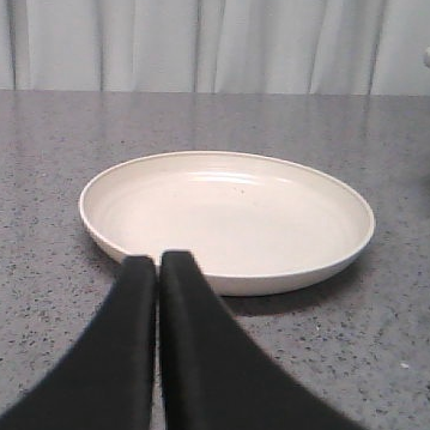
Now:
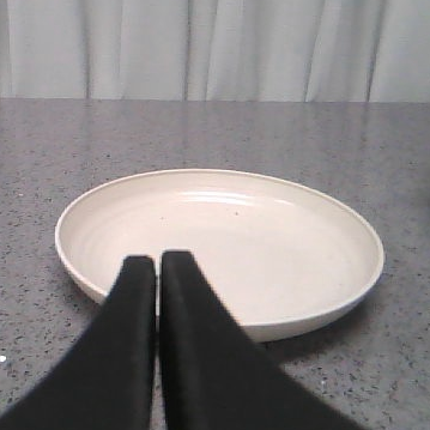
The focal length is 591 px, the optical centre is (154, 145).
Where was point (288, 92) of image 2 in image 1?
[292, 85]
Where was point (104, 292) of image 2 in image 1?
[125, 251]
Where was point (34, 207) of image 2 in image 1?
[56, 185]
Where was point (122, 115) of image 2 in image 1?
[135, 106]
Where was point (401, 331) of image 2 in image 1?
[389, 289]
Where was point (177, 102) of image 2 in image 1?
[187, 94]
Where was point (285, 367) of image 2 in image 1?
[284, 316]
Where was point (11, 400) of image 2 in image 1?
[46, 340]
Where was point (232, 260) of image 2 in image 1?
[238, 230]
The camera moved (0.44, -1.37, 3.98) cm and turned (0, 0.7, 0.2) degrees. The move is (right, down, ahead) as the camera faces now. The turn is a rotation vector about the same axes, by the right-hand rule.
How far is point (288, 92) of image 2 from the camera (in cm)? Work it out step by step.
In image 1: (292, 85)
Lens distortion: small
Corrected for the turn = (292, 85) rotated by (0, -0.7, -0.2) degrees = (284, 85)
Parallax in y = 85 - 92 = -7 px, too small to triangulate
Depth ≈ 78.9 cm
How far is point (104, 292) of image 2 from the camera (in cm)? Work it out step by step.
In image 1: (125, 251)
Lens distortion: small
Corrected for the turn = (125, 251) rotated by (0, -0.7, -0.2) degrees = (118, 251)
Parallax in y = 251 - 292 = -41 px
Pixels from centre = 251 - 145 = 106 px
Depth = (focal length · move down - pixels from centre · move ahead) / parallax = (591 · (-1.37) - 106 · 3.98) / (-41) = (-809.67 - 421.88) / (-41) = -1231.55 / (-41) = 30.0 cm
